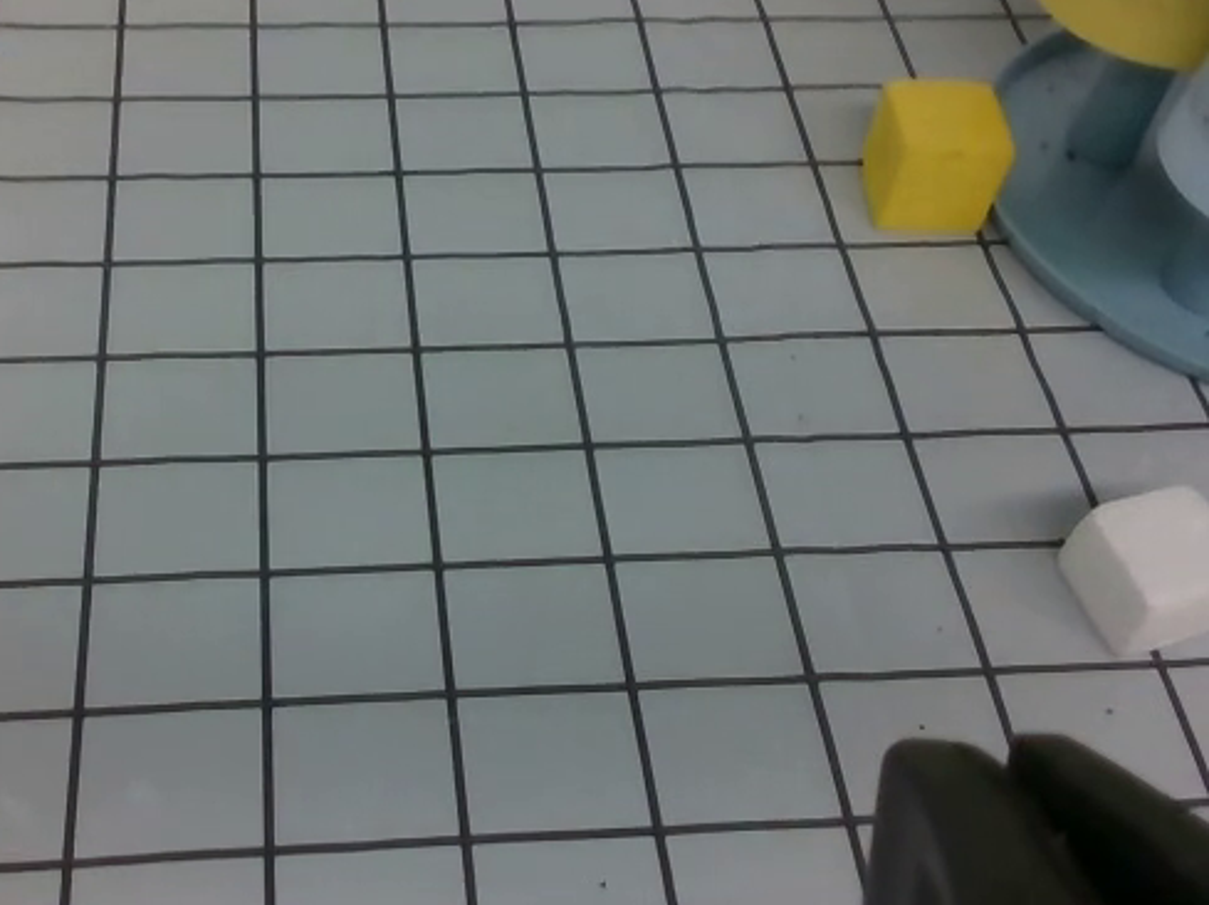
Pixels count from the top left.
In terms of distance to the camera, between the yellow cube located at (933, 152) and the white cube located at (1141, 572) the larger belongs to the yellow cube.
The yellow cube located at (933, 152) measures 5.4 centimeters across.
